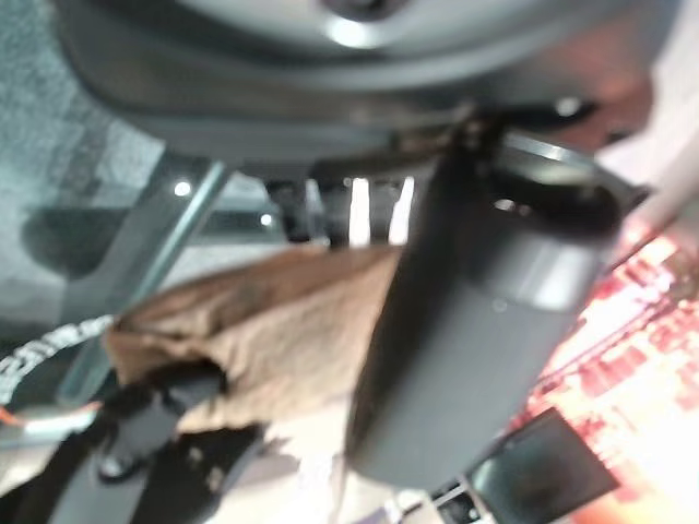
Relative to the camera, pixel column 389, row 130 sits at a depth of 2.5 inches.
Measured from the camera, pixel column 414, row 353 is 2.7 inches away.
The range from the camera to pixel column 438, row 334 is 2.5 inches.
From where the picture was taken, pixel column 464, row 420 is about 2.8 inches away.
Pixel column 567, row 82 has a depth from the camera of 2.1 inches.
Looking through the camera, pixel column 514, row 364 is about 2.5 inches away.
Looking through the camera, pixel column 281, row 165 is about 3.0 inches away.
